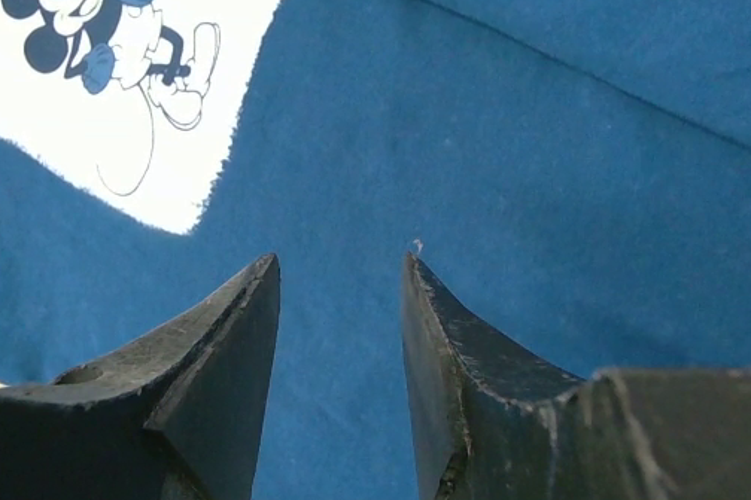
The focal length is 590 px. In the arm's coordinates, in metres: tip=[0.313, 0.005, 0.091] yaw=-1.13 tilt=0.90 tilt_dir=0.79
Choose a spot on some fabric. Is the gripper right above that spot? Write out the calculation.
Fabric: at (523, 66)
Spot straight below the gripper: (430, 236)
Gap right in the image ≈ 0.033 m
Gap up in the image ≈ 0.062 m
Image right, in the arm's axes = (cos(yaw), sin(yaw)) = (cos(-1.13), sin(-1.13)) = (0.427, -0.904)
Image up, in the arm's axes = (-sin(yaw), cos(yaw)) = (0.904, 0.427)
Move = gap right · image right + gap up · image up = 0.033 · (0.427, -0.904) + 0.062 · (0.904, 0.427) = (0.070, -0.003) m
Goal = tip + move = (0.313, 0.005) + (0.070, -0.003) = (0.383, 0.002) m
Length of the move = √(0.070² + (-0.003)²) = 0.070 m
Lined up (within 0.02 m)? 0.070 ≥ 0.02, so no
